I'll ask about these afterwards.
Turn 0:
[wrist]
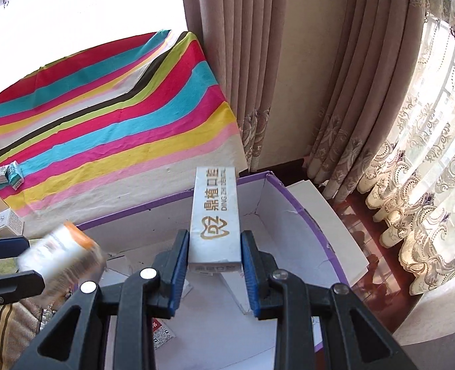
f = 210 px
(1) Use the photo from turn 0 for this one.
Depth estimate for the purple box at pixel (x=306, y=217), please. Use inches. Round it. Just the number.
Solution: 10
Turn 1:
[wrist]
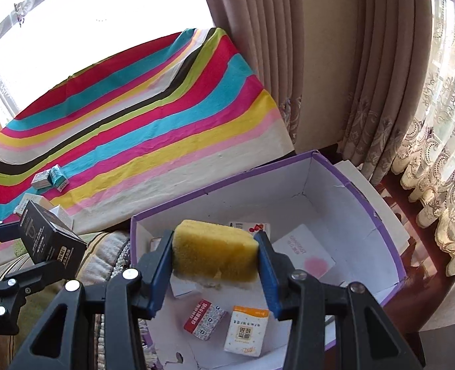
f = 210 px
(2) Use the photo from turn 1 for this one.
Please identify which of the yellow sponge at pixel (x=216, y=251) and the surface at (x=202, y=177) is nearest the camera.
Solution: yellow sponge at pixel (x=216, y=251)
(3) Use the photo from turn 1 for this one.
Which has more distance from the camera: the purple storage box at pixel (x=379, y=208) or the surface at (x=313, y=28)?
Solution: surface at (x=313, y=28)
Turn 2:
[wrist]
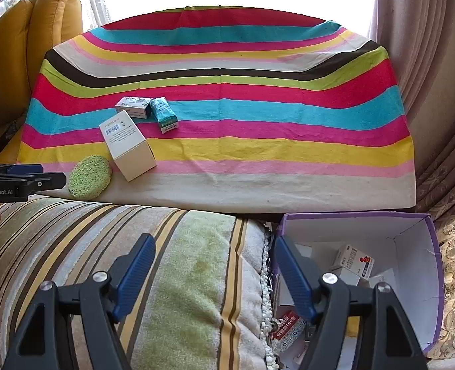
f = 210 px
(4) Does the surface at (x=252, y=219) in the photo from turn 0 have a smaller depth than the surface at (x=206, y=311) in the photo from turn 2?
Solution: nope
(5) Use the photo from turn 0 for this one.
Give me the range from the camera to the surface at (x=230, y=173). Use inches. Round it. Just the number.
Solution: 5
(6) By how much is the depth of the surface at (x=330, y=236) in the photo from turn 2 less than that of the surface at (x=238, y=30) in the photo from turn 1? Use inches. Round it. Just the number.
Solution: 3
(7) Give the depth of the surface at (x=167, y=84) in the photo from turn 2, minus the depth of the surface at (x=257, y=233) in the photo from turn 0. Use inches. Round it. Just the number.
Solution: 2
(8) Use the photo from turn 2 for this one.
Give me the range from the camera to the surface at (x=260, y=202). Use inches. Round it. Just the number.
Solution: 10
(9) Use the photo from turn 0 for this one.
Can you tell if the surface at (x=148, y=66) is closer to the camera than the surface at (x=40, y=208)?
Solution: nope
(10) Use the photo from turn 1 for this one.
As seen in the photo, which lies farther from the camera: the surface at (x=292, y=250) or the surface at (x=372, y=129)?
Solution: surface at (x=372, y=129)
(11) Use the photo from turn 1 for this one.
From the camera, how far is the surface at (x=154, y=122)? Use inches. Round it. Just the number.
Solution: 16
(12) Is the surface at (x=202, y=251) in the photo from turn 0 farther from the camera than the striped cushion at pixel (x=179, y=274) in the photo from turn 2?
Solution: nope
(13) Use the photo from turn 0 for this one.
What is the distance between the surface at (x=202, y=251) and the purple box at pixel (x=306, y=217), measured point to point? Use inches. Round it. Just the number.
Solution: 8
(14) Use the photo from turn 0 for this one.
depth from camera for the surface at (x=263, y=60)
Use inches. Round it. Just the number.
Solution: 21
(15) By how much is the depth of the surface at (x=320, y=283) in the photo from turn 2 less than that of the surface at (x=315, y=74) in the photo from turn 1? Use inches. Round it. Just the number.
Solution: 23
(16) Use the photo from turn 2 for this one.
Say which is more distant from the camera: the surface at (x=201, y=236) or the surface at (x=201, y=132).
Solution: surface at (x=201, y=132)
